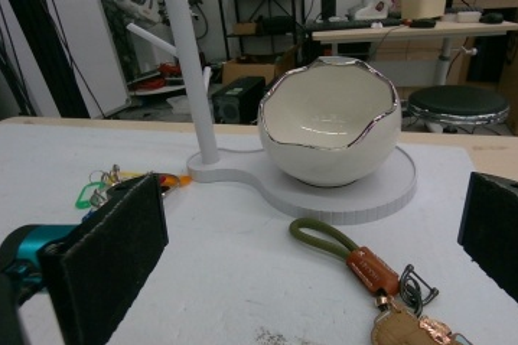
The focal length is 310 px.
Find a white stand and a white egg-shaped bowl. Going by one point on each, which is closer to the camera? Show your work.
White stand: pixel (398, 191), depth ~ 29.7 cm
White egg-shaped bowl: pixel (334, 123), depth ~ 35.0 cm
Depths: 29.7 < 35.0
Closer to the camera: white stand
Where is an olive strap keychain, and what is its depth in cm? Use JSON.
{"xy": [334, 244], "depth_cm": 24.4}
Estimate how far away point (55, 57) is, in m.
1.233
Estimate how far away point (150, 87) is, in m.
2.817
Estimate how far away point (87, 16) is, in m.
2.121
